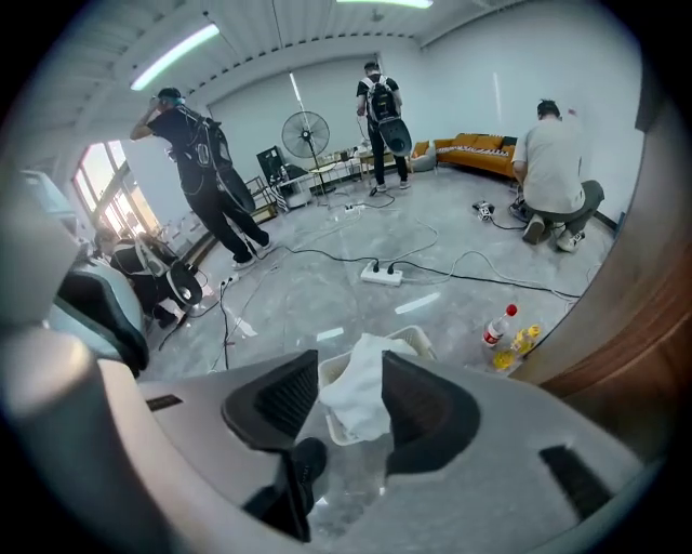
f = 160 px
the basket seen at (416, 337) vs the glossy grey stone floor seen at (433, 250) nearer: basket
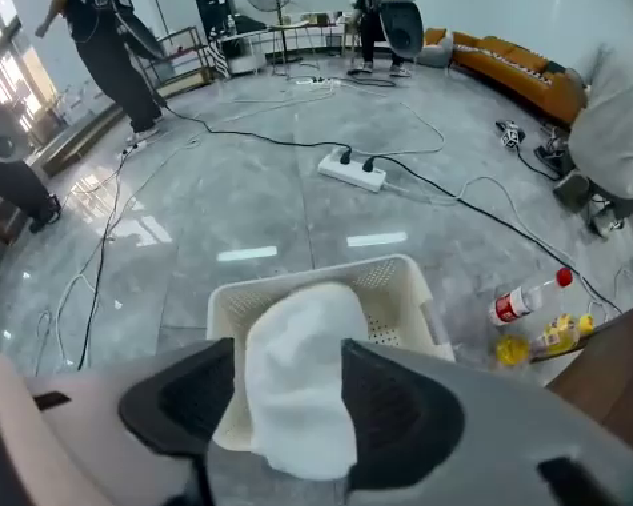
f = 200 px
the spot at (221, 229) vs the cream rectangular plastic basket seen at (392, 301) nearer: cream rectangular plastic basket seen at (392, 301)
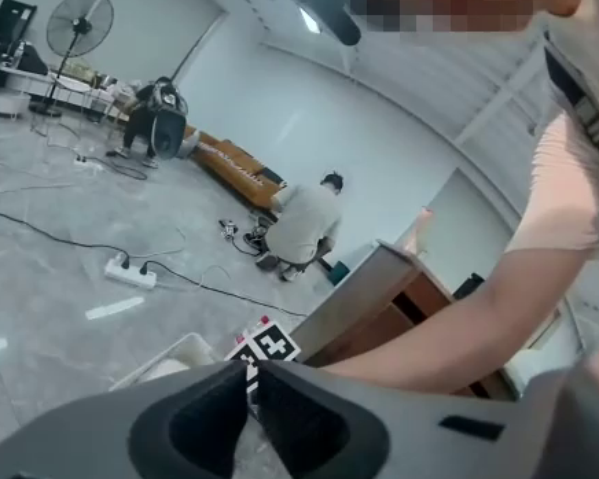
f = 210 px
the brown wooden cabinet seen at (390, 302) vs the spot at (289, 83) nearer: brown wooden cabinet seen at (390, 302)
